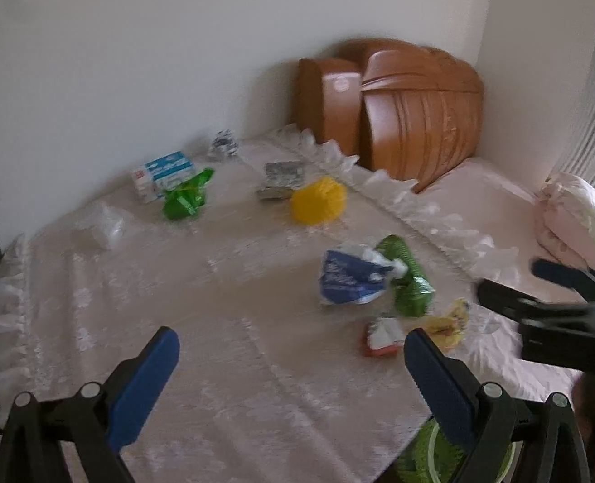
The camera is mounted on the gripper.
the point at (x=409, y=394) or the point at (x=470, y=280) nearer to camera
It looks like the point at (x=409, y=394) is nearer.

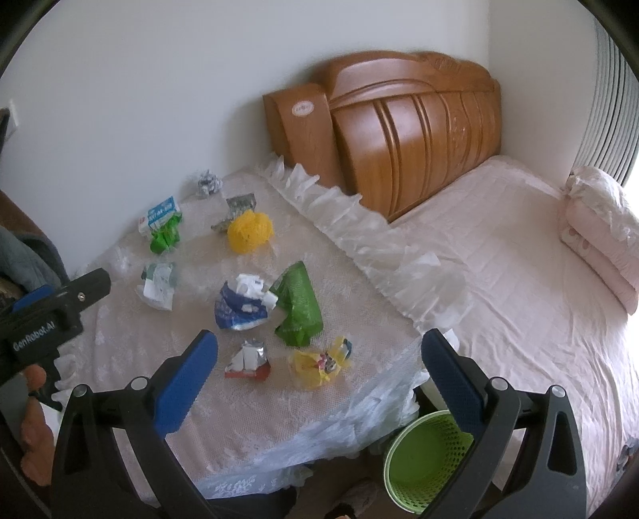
the point at (x=417, y=108) or the point at (x=421, y=274) nearer to camera
It looks like the point at (x=421, y=274) is nearer.

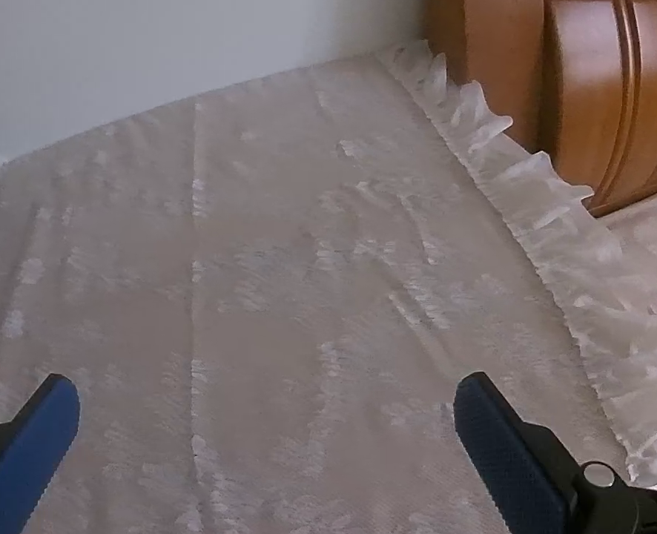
the point at (x=497, y=515) or the point at (x=26, y=123) nearer to camera
It looks like the point at (x=497, y=515) is nearer.

